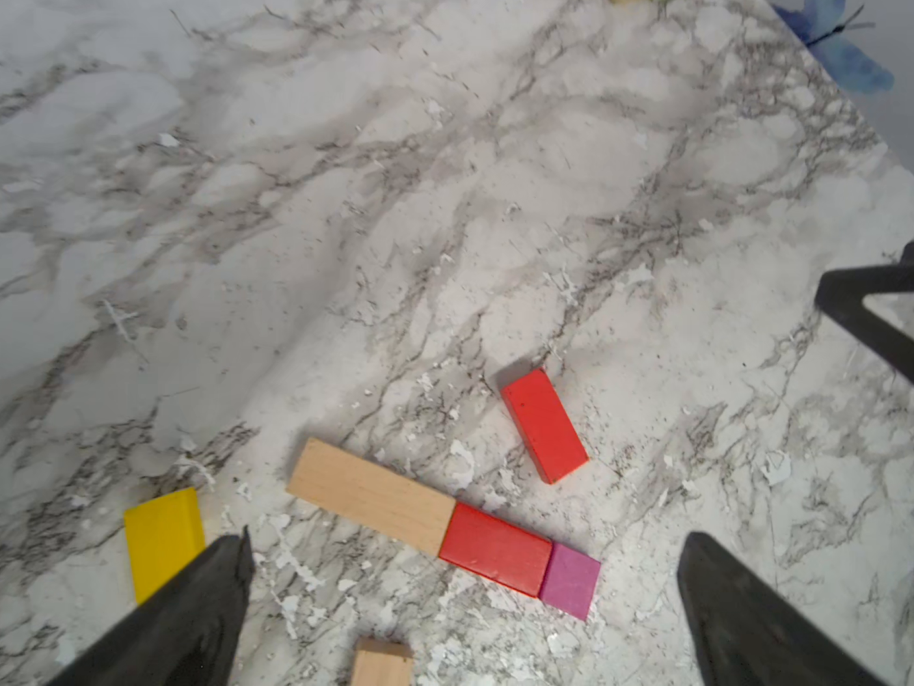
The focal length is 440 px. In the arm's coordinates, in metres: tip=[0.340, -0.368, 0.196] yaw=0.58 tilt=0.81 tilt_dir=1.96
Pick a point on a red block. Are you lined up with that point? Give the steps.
Red block: pixel (486, 546)
Going straight down, the gripper lands at: (402, 495)
Gap right in the image ≈ 0.047 m
Gap up in the image ≈ -0.026 m
Image right, in the arm's axes = (cos(yaw), sin(yaw)) = (cos(0.58), sin(0.58)) = (0.836, 0.548)
Image up, in the arm's axes = (-sin(yaw), cos(yaw)) = (-0.548, 0.836)
Move = gap right × image right + gap up × image up = 0.047 × (0.836, 0.548) + (-0.026) × (-0.548, 0.836) = (0.054, 0.004) m
Target = tip + move = (0.340, -0.368) + (0.054, 0.004) = (0.394, -0.364) m
Distance to move = √(0.054² + 0.004²) = 0.054 m
Lined up (within 0.02 m)? 0.054 ≥ 0.02, so no
